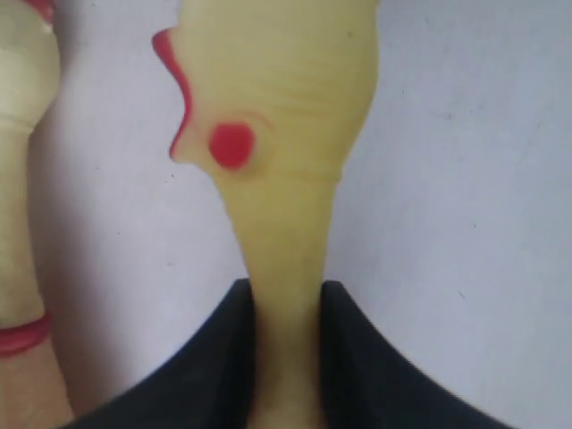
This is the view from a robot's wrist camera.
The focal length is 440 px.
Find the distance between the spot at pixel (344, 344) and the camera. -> 0.084 m or so.
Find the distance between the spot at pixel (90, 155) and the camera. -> 0.223 m or so.
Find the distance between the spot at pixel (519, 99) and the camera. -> 0.233 m or so.
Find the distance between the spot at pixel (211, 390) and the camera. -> 0.068 m or so.
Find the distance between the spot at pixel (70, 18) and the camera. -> 0.216 m or so.
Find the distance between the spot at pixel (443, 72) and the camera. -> 0.229 m or so.
